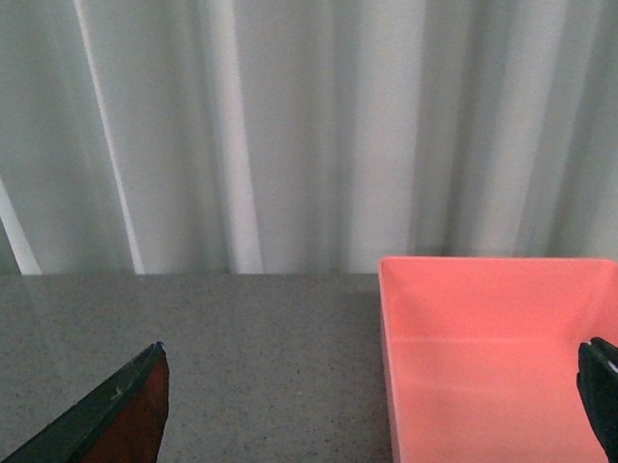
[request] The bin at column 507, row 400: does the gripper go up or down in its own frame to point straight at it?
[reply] down
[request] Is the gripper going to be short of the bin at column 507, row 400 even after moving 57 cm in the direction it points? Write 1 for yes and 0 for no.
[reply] 0
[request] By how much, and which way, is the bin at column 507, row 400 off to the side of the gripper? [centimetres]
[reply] 16.9 right
